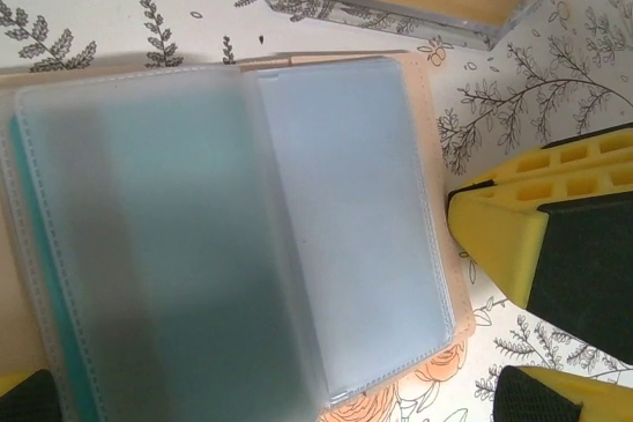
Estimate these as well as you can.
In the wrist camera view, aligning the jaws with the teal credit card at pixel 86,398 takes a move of 4.3 centimetres to the left and 0.7 centimetres down.
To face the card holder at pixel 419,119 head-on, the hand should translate 5.3 centimetres to the right and 3.5 centimetres up.
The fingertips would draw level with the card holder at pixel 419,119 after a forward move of 9.5 centimetres.
